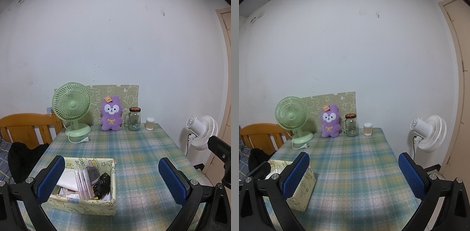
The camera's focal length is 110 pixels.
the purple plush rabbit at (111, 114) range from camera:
70.4 centimetres
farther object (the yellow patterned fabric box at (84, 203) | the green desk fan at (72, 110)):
the green desk fan
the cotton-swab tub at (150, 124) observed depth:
71.3 centimetres
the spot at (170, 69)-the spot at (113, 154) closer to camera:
the spot at (113, 154)
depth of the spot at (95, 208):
20.0 centimetres
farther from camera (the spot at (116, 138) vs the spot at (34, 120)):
the spot at (34, 120)
